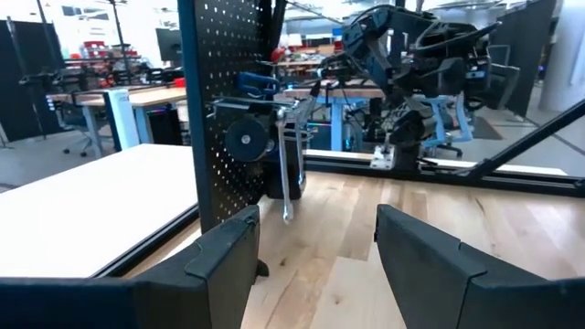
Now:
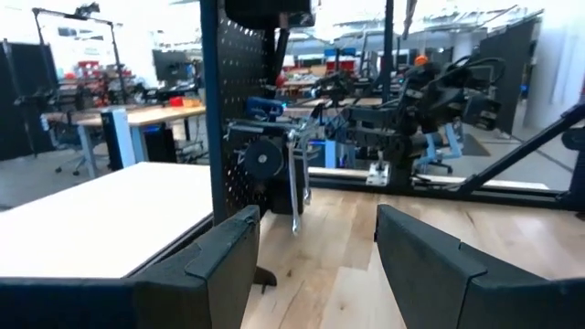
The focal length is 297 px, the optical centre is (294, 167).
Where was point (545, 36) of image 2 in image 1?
[567, 13]
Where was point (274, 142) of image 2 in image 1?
[260, 120]
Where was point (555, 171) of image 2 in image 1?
[573, 156]
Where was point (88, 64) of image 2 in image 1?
[93, 44]
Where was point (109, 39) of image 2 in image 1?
[113, 18]
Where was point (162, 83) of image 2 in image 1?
[167, 63]
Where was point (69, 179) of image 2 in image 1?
[76, 160]
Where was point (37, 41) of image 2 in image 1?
[40, 19]
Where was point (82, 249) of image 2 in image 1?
[72, 233]
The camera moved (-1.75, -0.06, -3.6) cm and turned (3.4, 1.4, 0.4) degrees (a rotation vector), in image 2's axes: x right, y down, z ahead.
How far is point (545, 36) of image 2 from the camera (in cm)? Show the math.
Same point in image 1: (567, 13)
Lens distortion: small
Corrected for the turn = (567, 13) rotated by (-3.4, -1.4, -0.4) degrees = (546, 36)
Disparity in x = 546 − 545 = 1 px, too small to triangulate
Estimated depth ≈ 389.1 cm
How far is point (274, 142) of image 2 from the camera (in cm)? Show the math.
Same point in image 1: (260, 120)
Lens distortion: small
Corrected for the turn = (260, 120) rotated by (-3.4, -1.4, -0.4) degrees = (253, 138)
Disparity in x = 253 − 274 = -21 px
Pixels from centre = 253 − 294 = -41 px
Depth = (focal length × move right − pixels from centre × move ahead) ÷ disparity = (297 × (-1.75) − (-41) × (-3.6)) ÷ (-21) = (-519.75 − 147.6) ÷ (-21) = -667.35 ÷ (-21) = 31.8 cm
